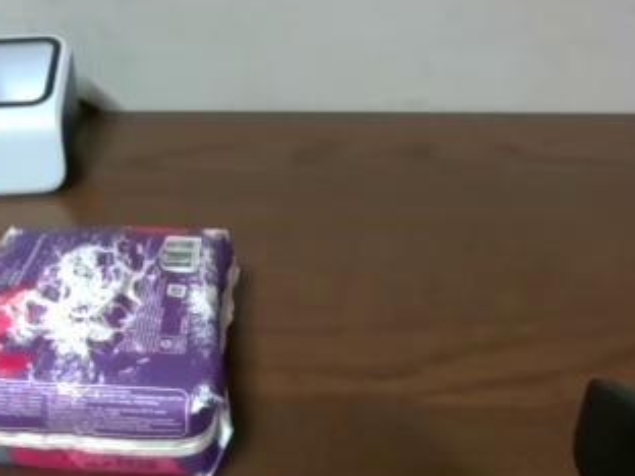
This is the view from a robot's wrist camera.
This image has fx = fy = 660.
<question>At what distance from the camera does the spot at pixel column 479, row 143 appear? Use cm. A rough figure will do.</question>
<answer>approximately 56 cm</answer>
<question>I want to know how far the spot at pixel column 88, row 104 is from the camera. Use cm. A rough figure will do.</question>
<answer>approximately 59 cm</answer>
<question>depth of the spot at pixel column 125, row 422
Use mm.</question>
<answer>approximately 248 mm</answer>
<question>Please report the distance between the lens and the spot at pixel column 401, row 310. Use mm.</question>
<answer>approximately 377 mm</answer>
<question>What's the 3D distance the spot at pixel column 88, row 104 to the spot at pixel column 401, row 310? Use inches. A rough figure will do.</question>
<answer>approximately 15 in</answer>
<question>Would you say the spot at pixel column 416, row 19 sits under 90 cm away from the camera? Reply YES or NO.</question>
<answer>YES</answer>
